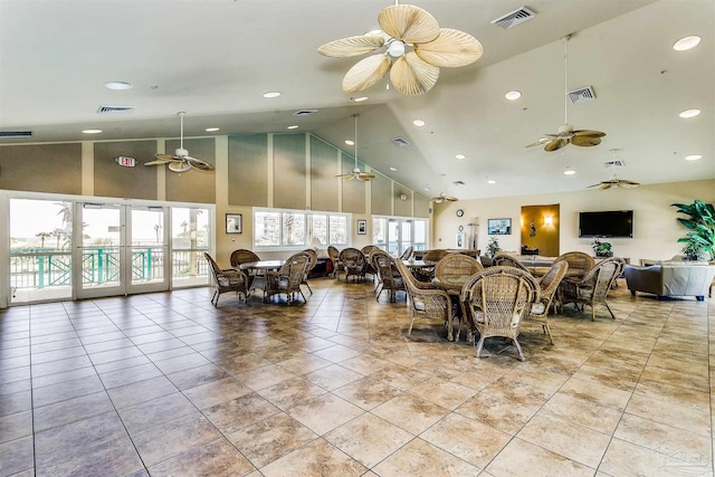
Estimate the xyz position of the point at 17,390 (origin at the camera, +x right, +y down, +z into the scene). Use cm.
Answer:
(-280, 125, 275)

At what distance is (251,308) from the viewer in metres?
5.77

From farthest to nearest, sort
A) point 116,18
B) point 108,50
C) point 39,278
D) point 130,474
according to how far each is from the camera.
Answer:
point 39,278 > point 108,50 > point 116,18 > point 130,474

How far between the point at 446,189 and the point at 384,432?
11285 millimetres

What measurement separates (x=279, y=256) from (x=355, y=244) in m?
2.90

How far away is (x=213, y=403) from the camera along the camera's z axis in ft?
8.26

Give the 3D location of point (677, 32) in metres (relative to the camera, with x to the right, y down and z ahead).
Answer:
(3.90, -2.50, 4.06)

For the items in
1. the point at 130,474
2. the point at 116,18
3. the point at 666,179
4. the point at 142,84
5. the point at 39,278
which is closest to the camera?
the point at 130,474

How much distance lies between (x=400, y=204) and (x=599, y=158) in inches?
257

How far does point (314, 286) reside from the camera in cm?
834

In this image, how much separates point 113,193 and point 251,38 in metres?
5.45

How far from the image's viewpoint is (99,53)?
119 inches

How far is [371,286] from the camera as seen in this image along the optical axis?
8.33 metres

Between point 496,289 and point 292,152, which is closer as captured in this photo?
point 496,289

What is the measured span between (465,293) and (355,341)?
4.64 feet

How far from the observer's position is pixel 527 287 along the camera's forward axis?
10.8 ft

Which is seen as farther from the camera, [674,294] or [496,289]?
[674,294]

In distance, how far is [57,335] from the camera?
13.8 feet

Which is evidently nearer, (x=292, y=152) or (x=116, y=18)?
(x=116, y=18)

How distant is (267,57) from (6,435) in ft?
12.6

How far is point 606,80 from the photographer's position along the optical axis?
204 inches

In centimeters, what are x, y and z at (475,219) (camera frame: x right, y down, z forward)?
(464, -75, 1313)

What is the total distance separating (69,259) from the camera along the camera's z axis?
6.45 metres
